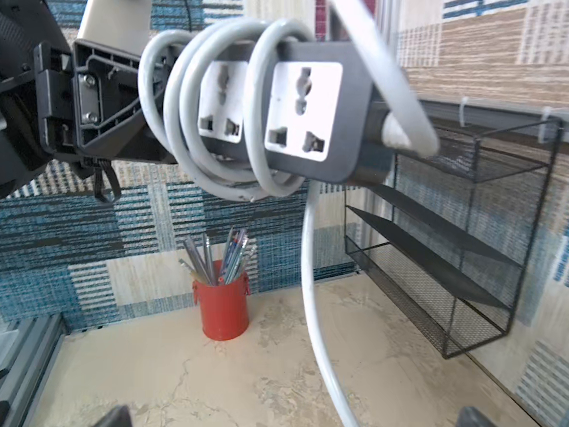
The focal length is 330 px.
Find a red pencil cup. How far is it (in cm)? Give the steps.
Location: (223, 301)
Opposite edges: (201, 312), (246, 303)
Size in pixels = √((246 - 201)² + (312 - 303)²) = 46 px
Actual size ≈ 8.5 cm
Distance = focal length · actual size / size in pixels = 330 · 8.5 / 46 = 61.0 cm
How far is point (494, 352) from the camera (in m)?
0.557
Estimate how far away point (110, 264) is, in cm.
71.0
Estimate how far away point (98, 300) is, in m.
0.734
